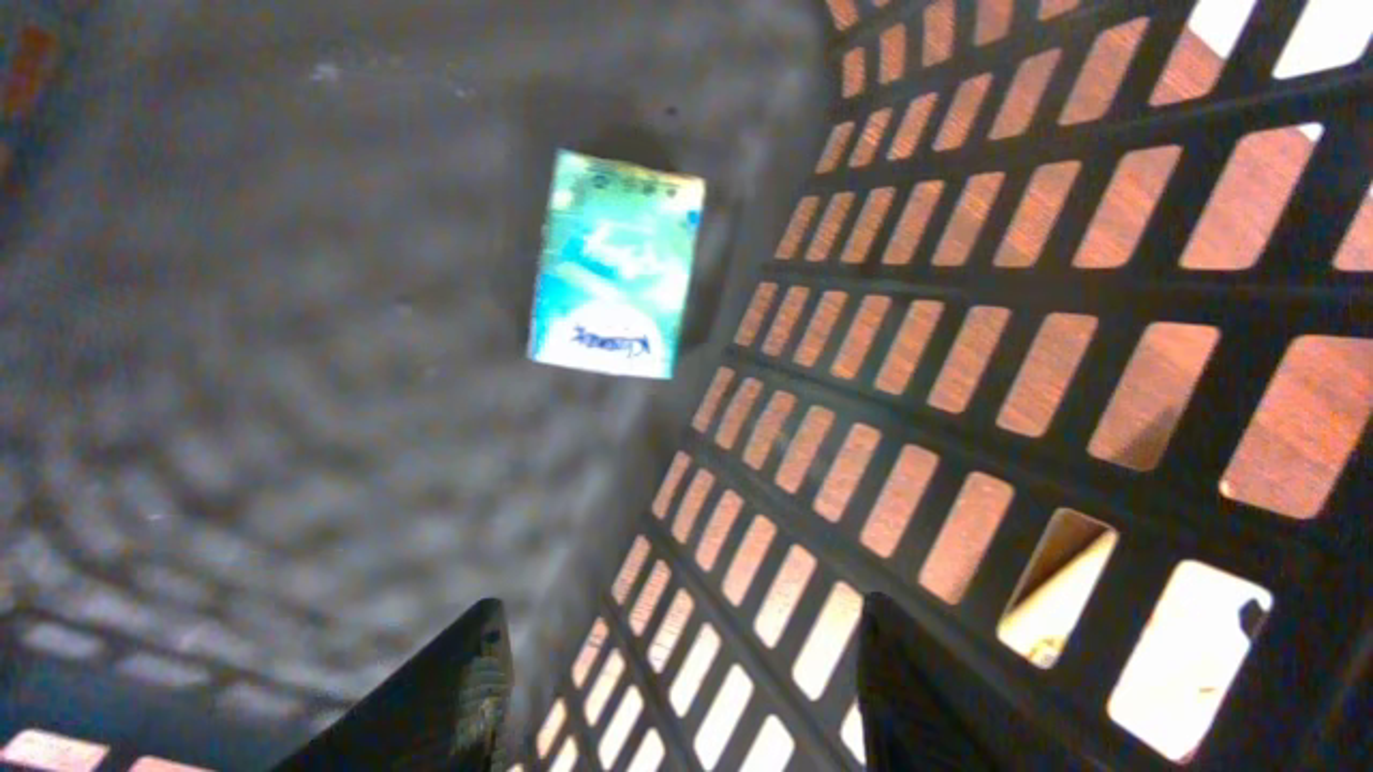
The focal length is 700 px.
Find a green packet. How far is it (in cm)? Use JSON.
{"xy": [623, 226], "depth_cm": 24.0}
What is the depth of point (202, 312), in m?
0.237
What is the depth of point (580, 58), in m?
0.256
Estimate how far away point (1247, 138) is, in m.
0.118
